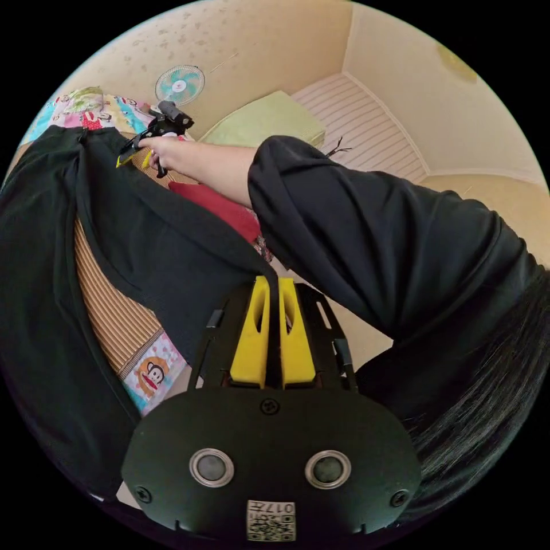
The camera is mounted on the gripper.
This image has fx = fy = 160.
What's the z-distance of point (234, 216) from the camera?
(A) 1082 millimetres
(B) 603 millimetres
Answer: (B)
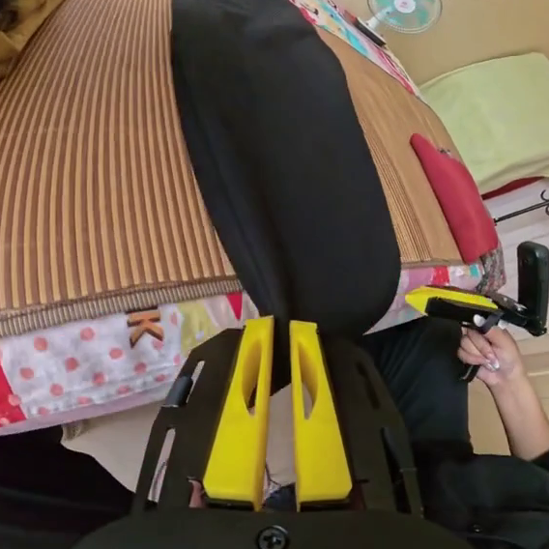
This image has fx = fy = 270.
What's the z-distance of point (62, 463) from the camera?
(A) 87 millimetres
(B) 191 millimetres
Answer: (B)
